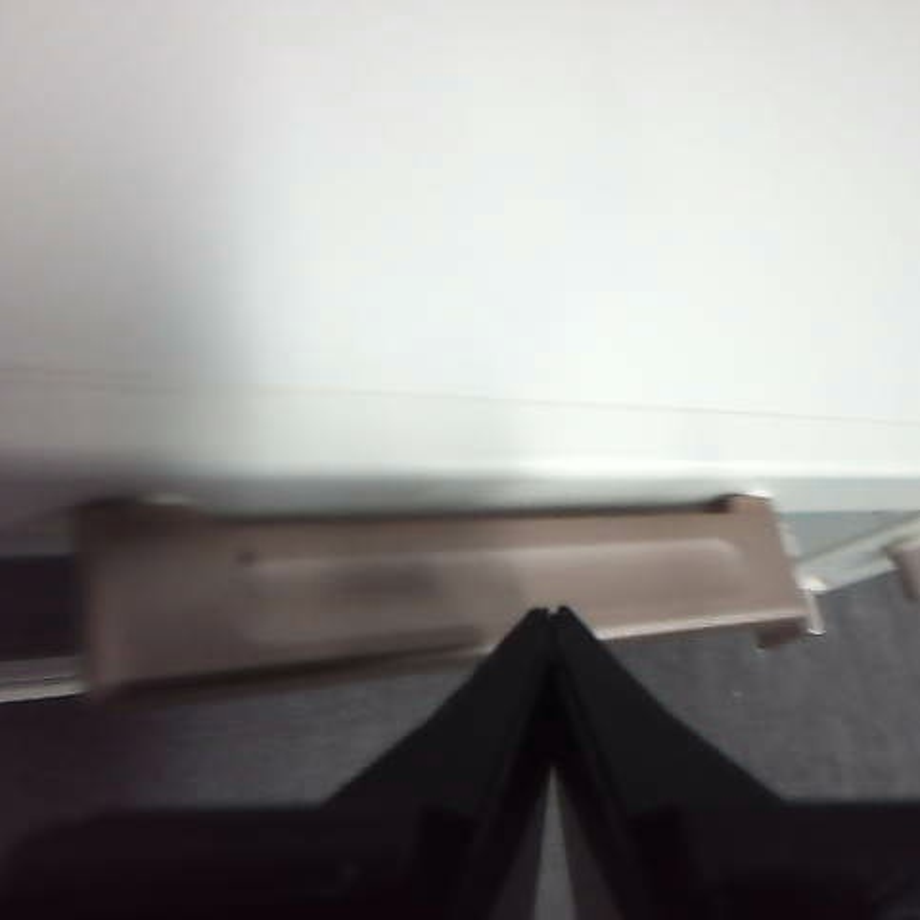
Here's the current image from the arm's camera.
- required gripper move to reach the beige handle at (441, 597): 2 cm to the left, then 0 cm up, then 2 cm forward
